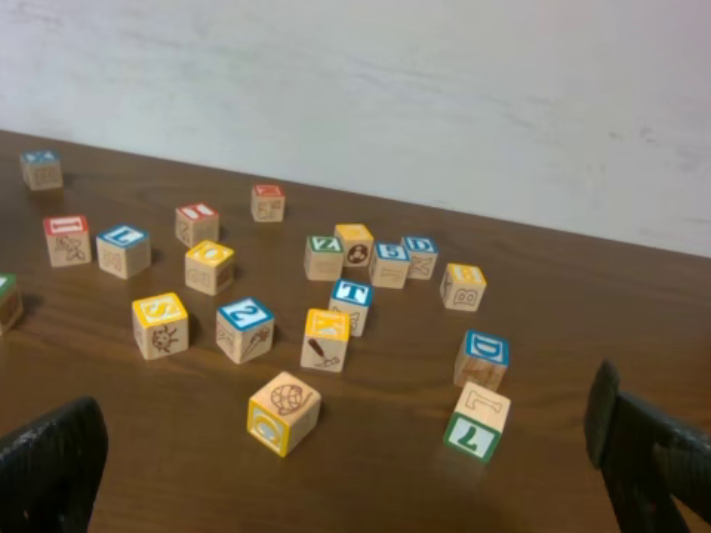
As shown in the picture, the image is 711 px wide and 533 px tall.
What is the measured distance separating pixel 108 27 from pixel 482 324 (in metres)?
0.515

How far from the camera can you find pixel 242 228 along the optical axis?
493 mm

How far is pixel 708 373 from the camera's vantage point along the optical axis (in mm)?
427

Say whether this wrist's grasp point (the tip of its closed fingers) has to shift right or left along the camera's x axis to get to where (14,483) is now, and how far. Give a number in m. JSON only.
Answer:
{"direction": "left", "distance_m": 0.046}

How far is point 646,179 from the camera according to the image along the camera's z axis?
598 mm

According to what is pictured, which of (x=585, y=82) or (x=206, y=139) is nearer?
(x=585, y=82)

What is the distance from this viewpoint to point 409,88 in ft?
1.817

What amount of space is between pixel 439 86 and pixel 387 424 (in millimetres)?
398

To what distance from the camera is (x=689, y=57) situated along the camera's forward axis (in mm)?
525

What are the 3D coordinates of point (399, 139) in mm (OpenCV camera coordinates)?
(53, -154, 585)

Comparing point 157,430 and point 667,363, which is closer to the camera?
point 157,430

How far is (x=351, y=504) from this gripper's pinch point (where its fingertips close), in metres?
0.190

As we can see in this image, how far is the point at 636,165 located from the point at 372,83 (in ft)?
1.100

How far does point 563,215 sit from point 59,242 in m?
0.566

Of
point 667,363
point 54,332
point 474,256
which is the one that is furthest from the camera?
point 474,256

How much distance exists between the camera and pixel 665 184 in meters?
0.599

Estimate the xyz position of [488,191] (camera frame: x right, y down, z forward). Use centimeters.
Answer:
(16.8, -9.5, 61.4)

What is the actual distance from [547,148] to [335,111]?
259 mm

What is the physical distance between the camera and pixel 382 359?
365 mm

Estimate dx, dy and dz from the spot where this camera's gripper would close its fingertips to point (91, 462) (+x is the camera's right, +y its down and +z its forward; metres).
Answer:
(-0.045, 0.001, -0.010)

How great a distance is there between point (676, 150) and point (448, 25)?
313mm

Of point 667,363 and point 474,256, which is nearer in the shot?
point 667,363

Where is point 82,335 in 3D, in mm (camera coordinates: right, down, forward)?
(-190, 48, 328)

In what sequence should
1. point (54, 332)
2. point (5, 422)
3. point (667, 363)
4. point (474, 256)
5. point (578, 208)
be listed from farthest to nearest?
point (578, 208) > point (474, 256) > point (667, 363) > point (54, 332) > point (5, 422)

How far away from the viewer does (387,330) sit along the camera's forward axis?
39.4cm

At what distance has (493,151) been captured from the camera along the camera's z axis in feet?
1.929

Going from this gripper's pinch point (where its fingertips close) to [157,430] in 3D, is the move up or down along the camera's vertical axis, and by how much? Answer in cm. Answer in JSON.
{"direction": "down", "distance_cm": 6.1}
